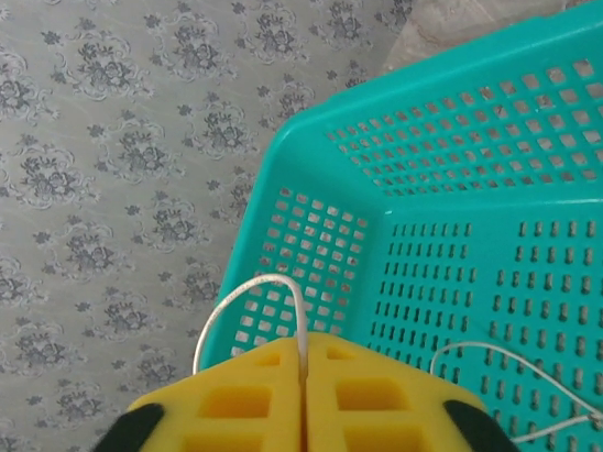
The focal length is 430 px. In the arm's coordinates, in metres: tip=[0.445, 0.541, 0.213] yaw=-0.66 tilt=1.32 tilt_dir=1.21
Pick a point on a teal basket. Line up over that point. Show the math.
Teal basket: at (459, 198)
Where the gripper would land: right of the image
Offset right in the image ~ -0.022 m
Offset up in the image ~ 0.152 m
Image right, in the arm's axes = (cos(yaw), sin(yaw)) = (cos(-0.66), sin(-0.66)) = (0.790, -0.613)
Image up, in the arm's axes = (-sin(yaw), cos(yaw)) = (0.613, 0.790)
Move = offset right * image right + offset up * image up = -0.022 * (0.790, -0.613) + 0.152 * (0.613, 0.790) = (0.076, 0.134) m
Goal = tip + move = (0.445, 0.541) + (0.076, 0.134) = (0.521, 0.675) m
Distance to move = sqrt(0.076**2 + 0.134**2) = 0.154 m
Lined up already (within 0.02 m)? 0.154 >= 0.02, so no
